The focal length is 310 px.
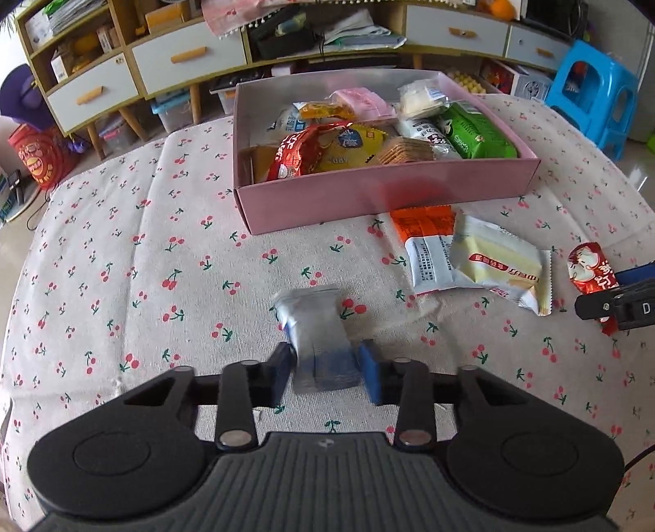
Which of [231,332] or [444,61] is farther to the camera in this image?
[444,61]

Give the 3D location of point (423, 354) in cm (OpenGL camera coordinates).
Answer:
(5.4, -4.2, -15.9)

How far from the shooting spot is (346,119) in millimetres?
241

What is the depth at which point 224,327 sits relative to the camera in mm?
176

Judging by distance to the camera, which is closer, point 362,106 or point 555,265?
point 555,265

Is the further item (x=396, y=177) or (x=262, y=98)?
(x=262, y=98)

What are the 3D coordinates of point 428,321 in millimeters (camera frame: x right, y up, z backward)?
(60, -25, -171)

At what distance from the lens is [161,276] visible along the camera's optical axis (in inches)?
7.88

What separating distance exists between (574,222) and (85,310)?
17.22 inches

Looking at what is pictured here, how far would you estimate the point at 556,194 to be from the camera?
23.4cm

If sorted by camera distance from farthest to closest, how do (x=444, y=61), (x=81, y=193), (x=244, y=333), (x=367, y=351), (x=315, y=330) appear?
(x=444, y=61)
(x=81, y=193)
(x=244, y=333)
(x=315, y=330)
(x=367, y=351)

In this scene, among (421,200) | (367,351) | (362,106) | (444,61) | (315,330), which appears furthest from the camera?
(444,61)

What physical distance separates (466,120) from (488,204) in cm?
7.9

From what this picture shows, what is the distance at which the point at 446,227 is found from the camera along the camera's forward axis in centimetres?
20.2

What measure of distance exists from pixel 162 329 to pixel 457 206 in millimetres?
235

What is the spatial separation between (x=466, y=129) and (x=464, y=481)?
0.866 feet

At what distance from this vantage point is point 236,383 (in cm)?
8.4

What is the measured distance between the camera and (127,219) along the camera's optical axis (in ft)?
0.779

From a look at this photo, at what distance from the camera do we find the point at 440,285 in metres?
0.178

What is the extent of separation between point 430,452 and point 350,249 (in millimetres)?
156

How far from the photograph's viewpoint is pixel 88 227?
0.241m

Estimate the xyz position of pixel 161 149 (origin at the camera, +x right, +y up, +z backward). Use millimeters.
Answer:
(-190, 150, -297)

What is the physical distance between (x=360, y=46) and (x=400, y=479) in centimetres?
108.8
